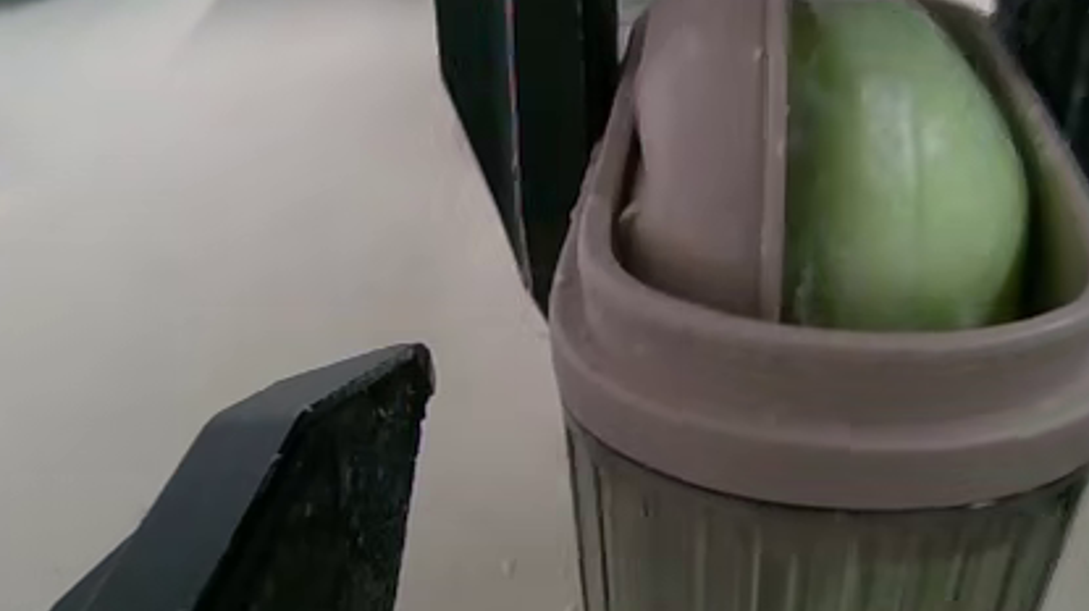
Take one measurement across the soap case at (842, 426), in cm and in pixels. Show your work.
Real span ≈ 4.2 cm
Opposite edges: (551, 314), (1073, 516)
Span in the image = √((1073 − 551)² + (516 − 314)²) = 560 px
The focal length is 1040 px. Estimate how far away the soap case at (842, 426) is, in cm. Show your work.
Distance = focal length × real span / span in the image = 1040 × 4.2 / 560 = 7.8 cm
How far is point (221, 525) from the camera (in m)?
0.064
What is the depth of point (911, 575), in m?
0.074
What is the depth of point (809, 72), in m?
0.074
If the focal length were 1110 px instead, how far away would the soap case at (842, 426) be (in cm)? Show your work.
Distance = focal length × real span / span in the image = 1110 × 4.2 / 560 = 8.3 cm
